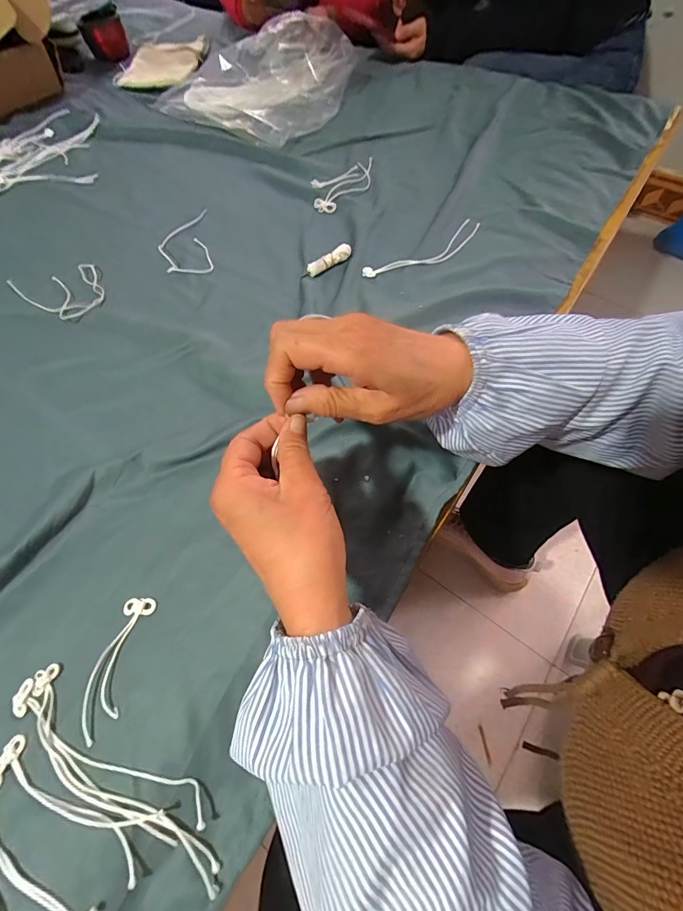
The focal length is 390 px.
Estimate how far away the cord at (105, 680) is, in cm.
29.9
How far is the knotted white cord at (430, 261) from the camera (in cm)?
51.7
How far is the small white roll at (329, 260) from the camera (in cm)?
50.9
